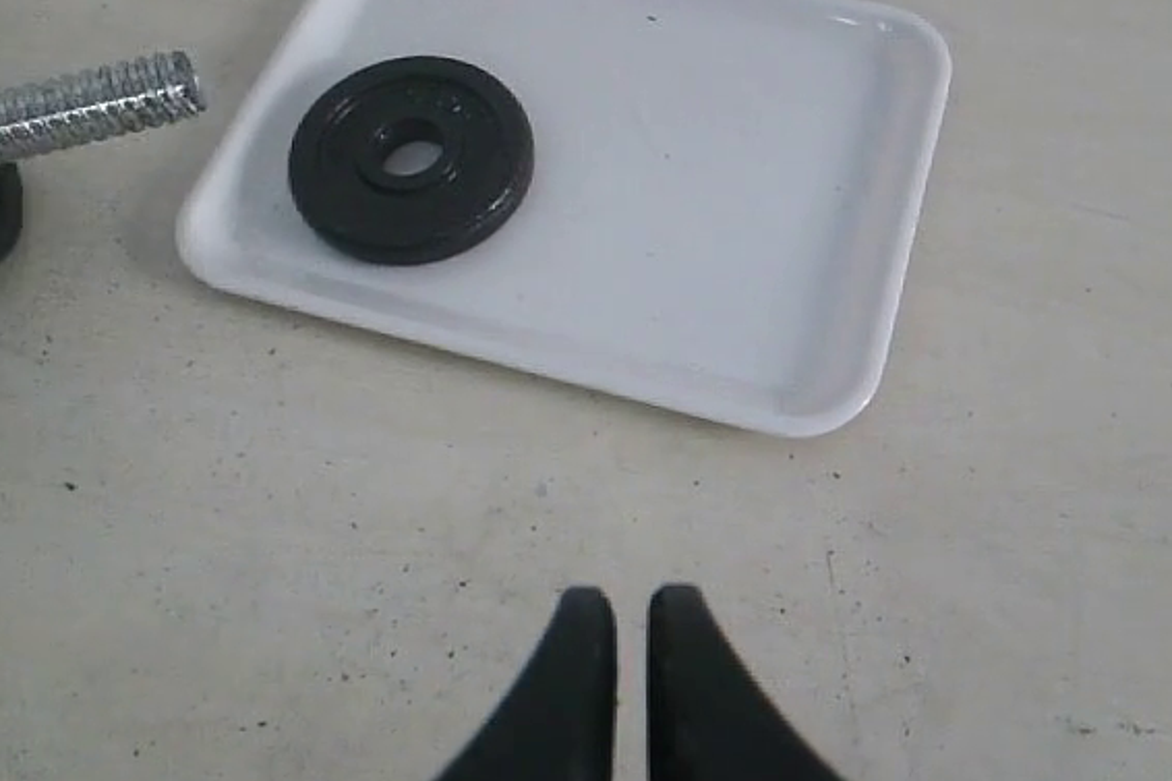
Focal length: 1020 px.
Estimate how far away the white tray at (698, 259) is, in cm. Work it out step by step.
Actual size ≈ 26.2 cm
Opposite edges: (255, 85), (912, 240)
Size in the image = √((912 − 255)² + (240 − 85)²) = 675 px
Distance from the camera = focal length × actual size ÷ size in the image = 1020 × 26.2 ÷ 675 = 39.6 cm
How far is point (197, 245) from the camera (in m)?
0.37
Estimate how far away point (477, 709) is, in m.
0.30
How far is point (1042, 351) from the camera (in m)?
0.35
